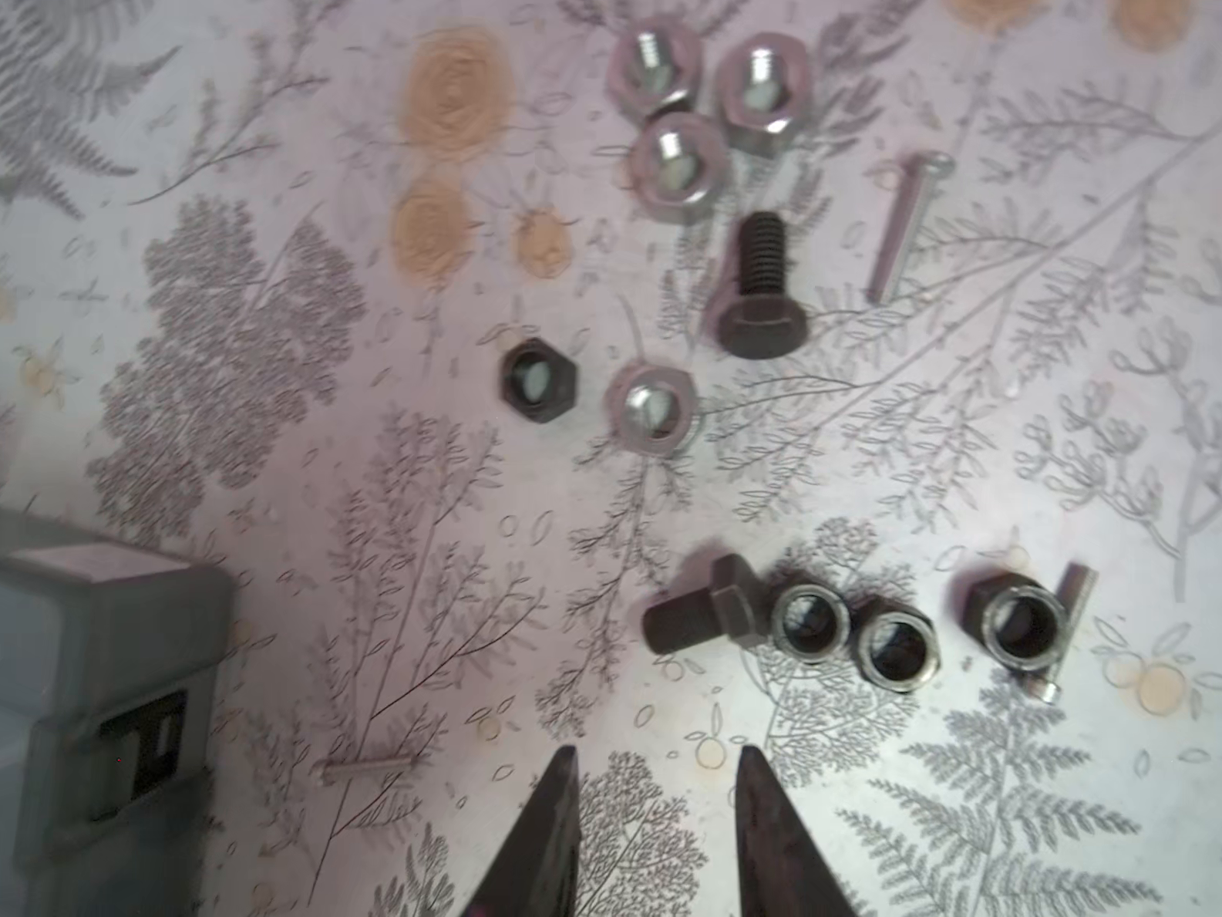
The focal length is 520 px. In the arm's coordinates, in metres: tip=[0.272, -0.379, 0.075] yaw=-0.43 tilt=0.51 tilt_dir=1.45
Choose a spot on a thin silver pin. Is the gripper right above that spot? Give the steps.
Thin silver pin: pixel (363, 767)
Going straight down, the gripper lands at: (701, 653)
Offset right in the image ≈ -0.112 m
Offset up in the image ≈ -0.041 m
Image right, in the arm's axes = (cos(yaw), sin(yaw)) = (cos(-0.43), sin(-0.43)) = (0.909, -0.417)
Image up, in the arm's axes = (-sin(yaw), cos(yaw)) = (0.417, 0.909)
Move = offset right × image right + offset up × image up = -0.112 × (0.909, -0.417) + (-0.041) × (0.417, 0.909) = (-0.119, 0.009) m
New position = tip + move = (0.272, -0.379) + (-0.119, 0.009) = (0.153, -0.370) m
Distance to move = √((-0.119)² + 0.009²) = 0.119 m
Lined up (within 0.02 m)? 0.119 ≥ 0.02, so no
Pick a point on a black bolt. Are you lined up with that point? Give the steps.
Black bolt: pixel (704, 617)
Going straight down, the gripper lands at: (701, 653)
Offset right in the image ≈ 0.002 m
Offset up in the image ≈ 0.013 m
Image right, in the arm's axes = (cos(yaw), sin(yaw)) = (cos(-0.43), sin(-0.43)) = (0.909, -0.417)
Image up, in the arm's axes = (-sin(yaw), cos(yaw)) = (0.417, 0.909)
Move = offset right × image right + offset up × image up = 0.002 × (0.909, -0.417) + 0.013 × (0.417, 0.909) = (0.007, 0.011) m
New position = tip + move = (0.272, -0.379) + (0.007, 0.011) = (0.279, -0.368) m
Distance to move = √(0.007² + 0.011²) = 0.013 m
Lined up (within 0.02 m)? 0.013 < 0.02, so yes
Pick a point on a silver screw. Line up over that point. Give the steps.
Silver screw: pixel (903, 227)
Going straight down, the gripper lands at: (701, 653)
Offset right in the image ≈ 0.056 m
Offset up in the image ≈ 0.113 m
Image right, in the arm's axes = (cos(yaw), sin(yaw)) = (cos(-0.43), sin(-0.43)) = (0.909, -0.417)
Image up, in the arm's axes = (-sin(yaw), cos(yaw)) = (0.417, 0.909)
Move = offset right × image right + offset up × image up = 0.056 × (0.909, -0.417) + 0.113 × (0.417, 0.909) = (0.098, 0.079) m
New position = tip + move = (0.272, -0.379) + (0.098, 0.079) = (0.370, -0.300) m
Distance to move = √(0.098² + 0.079²) = 0.126 m
Lined up before moving (within 0.02 m)? 0.126 ≥ 0.02, so no
